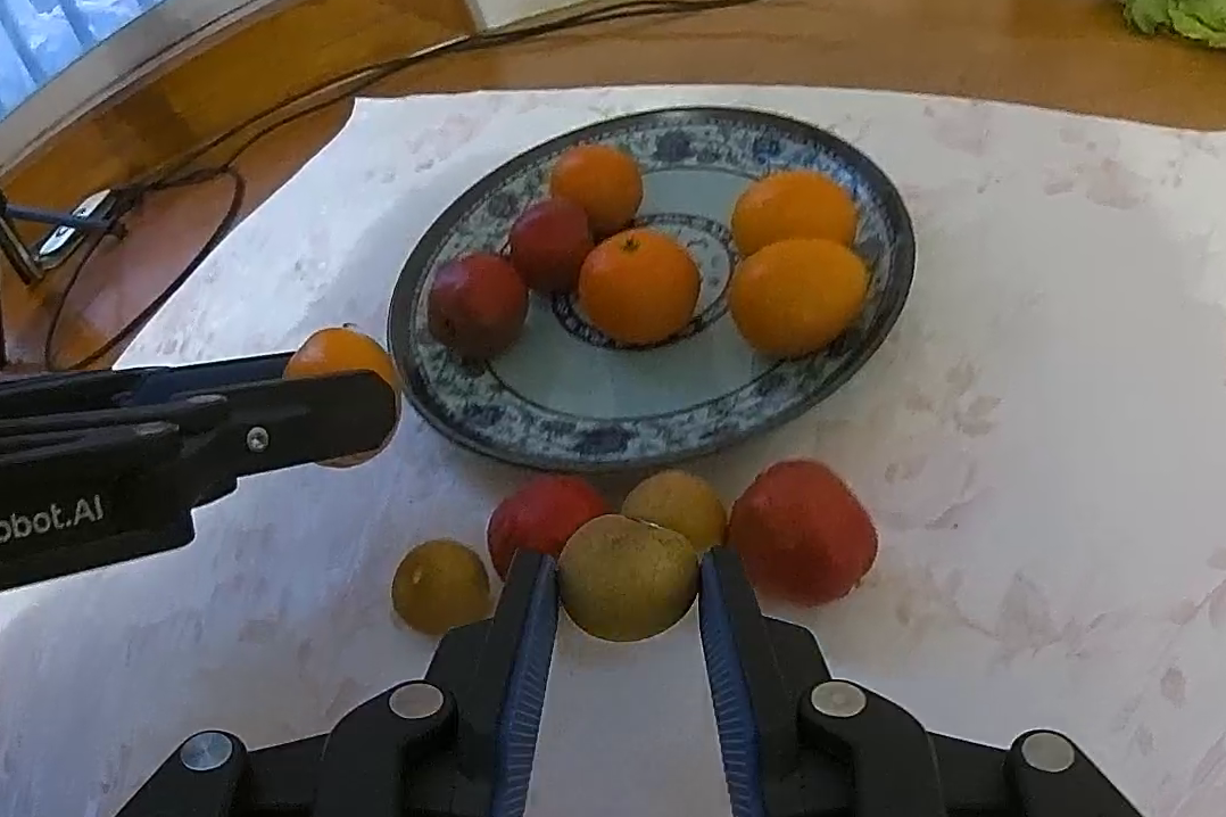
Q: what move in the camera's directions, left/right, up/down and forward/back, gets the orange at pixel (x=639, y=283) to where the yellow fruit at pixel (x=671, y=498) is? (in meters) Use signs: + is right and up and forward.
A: 0.007, -0.055, -0.041
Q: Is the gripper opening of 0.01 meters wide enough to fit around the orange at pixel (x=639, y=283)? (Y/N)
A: N
